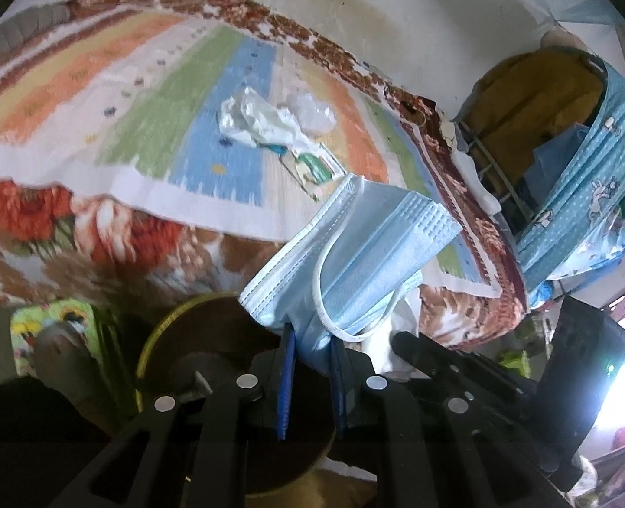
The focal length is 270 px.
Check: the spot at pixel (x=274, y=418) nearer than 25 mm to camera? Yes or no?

No.

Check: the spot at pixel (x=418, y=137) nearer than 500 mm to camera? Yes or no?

No.

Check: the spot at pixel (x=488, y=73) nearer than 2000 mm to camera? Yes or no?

Yes.

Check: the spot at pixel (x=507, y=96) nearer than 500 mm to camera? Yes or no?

No.

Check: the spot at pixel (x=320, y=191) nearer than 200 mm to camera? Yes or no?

No.

